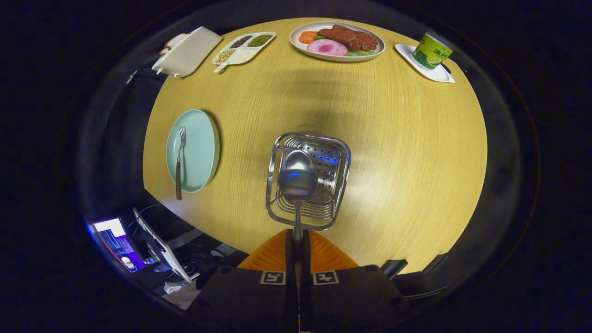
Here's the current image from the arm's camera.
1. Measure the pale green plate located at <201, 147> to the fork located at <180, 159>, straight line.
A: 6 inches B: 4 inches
B: 4 inches
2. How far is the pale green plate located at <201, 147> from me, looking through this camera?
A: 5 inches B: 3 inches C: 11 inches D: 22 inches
C: 11 inches
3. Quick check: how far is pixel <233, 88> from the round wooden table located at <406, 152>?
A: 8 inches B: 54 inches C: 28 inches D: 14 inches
D: 14 inches
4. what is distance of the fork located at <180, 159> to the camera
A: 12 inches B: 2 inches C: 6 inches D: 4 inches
A: 12 inches
